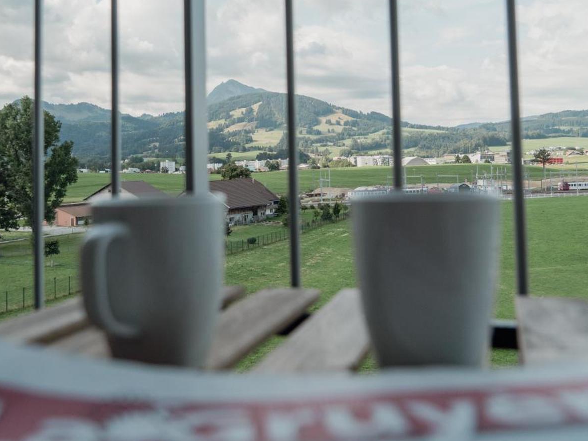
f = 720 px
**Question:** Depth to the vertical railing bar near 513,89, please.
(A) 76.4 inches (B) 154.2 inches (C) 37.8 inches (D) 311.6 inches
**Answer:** C

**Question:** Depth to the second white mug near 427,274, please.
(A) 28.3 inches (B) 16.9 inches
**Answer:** B

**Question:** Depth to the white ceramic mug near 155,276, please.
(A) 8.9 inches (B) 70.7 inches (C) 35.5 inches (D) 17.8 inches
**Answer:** D

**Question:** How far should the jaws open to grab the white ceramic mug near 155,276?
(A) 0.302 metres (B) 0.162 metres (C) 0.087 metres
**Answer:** C

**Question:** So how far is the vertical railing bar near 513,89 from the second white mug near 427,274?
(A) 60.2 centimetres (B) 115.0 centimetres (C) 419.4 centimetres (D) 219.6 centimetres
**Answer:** A

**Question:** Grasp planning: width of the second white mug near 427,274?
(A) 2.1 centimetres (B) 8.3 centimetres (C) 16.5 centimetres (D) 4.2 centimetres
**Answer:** B

